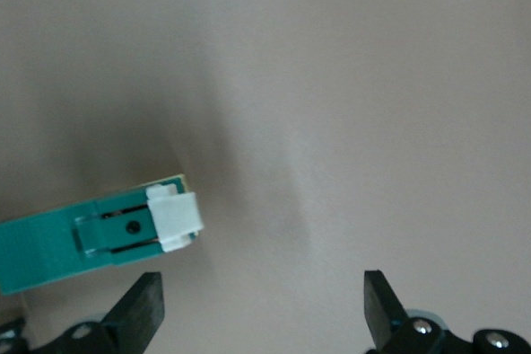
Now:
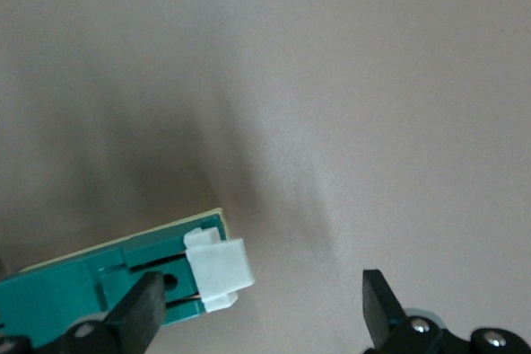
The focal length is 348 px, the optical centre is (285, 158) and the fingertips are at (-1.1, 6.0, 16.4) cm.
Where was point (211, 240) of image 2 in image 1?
[169, 193]
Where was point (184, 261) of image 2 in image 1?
[146, 210]
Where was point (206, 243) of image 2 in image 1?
[165, 195]
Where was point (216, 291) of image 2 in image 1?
[171, 234]
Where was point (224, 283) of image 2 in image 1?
[178, 227]
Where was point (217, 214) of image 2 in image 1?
[179, 178]
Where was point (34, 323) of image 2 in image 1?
[20, 260]
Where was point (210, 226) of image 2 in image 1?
[169, 183]
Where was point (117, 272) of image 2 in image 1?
[91, 220]
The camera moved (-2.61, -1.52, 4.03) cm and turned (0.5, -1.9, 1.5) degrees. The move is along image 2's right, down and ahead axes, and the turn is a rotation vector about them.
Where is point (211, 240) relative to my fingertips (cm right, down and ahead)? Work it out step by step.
In image 1: (169, 193)
Lens distortion: small
Without the rotation = (169, 193) rotated by (-0.5, 1.9, -1.5) degrees = (183, 199)
Parallax in y = 199 - 240 = -41 px
Pixels from centre = 199 - 158 = 41 px
Depth = (focal length × move down - pixels from centre × move ahead) / parallax = (348 × (-1.52) - 41 × 4.03) / (-41) = (-528.96 - 165.23) / (-41) = -694.19 / (-41) = 16.9 cm
Right of the camera = (x - centre x) × depth / focal length = (211 - 285) × 16.9 / 348 = -3.6 cm
Down from the camera = (y - centre y) × depth / focal length = (240 - 158) × 16.9 / 348 = 4.0 cm
From the fingertips = (right, down, depth) - fingertips = (-3.6, 4.0, 16.9) - (-1.1, 6.0, 16.4) = (-2.5, -2.0, 0.5) cm
Would the fingertips close on that exact spot? no
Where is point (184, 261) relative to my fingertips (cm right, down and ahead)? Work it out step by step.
In image 1: (146, 210)
Lens distortion: small
Without the rotation = (146, 210) rotated by (-0.5, 1.9, -1.5) degrees = (160, 216)
Parallax in y = 216 - 261 = -45 px
Pixels from centre = 216 - 158 = 58 px
Depth = (focal length × move down - pixels from centre × move ahead) / parallax = (348 × (-1.52) - 58 × 4.03) / (-45) = (-528.96 - 233.74) / (-45) = -762.7 / (-45) = 16.9 cm
Right of the camera = (x - centre x) × depth / focal length = (184 - 285) × 16.9 / 348 = -4.9 cm
Down from the camera = (y - centre y) × depth / focal length = (261 - 158) × 16.9 / 348 = 5.0 cm
From the fingertips = (right, down, depth) - fingertips = (-4.9, 5.0, 16.9) - (-1.1, 6.0, 16.4) = (-3.8, -1.0, 0.5) cm
Would the fingertips close on that exact spot? maybe
